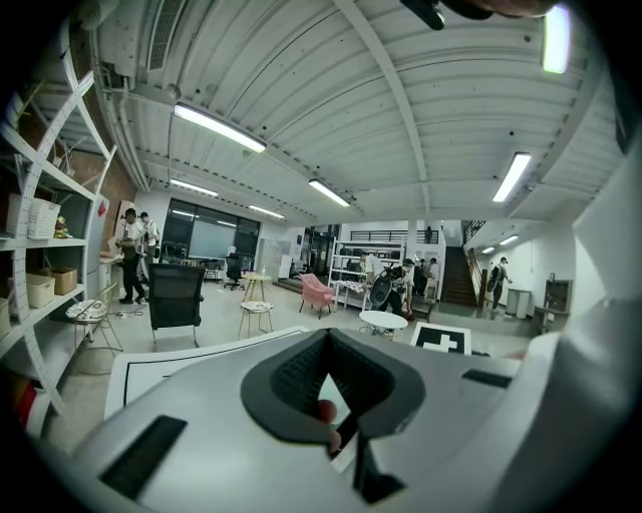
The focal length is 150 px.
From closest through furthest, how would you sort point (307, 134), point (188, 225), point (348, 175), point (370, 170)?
point (307, 134) → point (370, 170) → point (348, 175) → point (188, 225)

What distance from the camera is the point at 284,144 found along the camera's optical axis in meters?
2.044

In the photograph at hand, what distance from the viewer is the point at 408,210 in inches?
140.27

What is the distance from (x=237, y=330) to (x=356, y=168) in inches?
132.31

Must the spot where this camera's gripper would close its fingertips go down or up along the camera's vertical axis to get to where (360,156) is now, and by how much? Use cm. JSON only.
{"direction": "up", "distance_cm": 164.7}

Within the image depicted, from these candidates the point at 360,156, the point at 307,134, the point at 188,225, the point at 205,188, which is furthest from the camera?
the point at 188,225

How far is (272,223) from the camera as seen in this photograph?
491.9cm

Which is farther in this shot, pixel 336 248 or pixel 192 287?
pixel 336 248

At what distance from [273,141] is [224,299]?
348.3 centimetres

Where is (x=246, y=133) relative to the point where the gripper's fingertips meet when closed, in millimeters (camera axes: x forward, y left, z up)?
(1306, 938, 1531)

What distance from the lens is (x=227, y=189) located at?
3.353m

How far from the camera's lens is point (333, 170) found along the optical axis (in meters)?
2.639

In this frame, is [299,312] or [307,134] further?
[299,312]

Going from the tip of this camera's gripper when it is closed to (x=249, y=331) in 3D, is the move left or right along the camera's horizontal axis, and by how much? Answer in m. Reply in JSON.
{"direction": "left", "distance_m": 1.131}

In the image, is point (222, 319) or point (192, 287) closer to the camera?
point (192, 287)

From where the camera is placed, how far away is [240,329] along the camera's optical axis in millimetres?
2054

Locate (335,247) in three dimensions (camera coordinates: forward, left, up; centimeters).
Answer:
(429.1, -34.4, 22.8)

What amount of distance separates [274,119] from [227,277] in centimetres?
460.8

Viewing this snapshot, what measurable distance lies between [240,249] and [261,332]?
361.3 cm

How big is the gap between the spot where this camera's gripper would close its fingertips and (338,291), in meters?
3.784

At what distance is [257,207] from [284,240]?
4.592 feet

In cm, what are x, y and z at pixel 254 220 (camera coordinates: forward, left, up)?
(491.4, 239.4, 121.8)

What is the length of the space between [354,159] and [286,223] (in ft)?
11.074

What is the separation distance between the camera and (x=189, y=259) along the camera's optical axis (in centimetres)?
415.1

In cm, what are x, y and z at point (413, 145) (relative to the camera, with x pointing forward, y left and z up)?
(143.8, -109.5, 134.2)

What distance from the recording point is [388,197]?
3264mm

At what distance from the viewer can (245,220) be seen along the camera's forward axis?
4.799 m
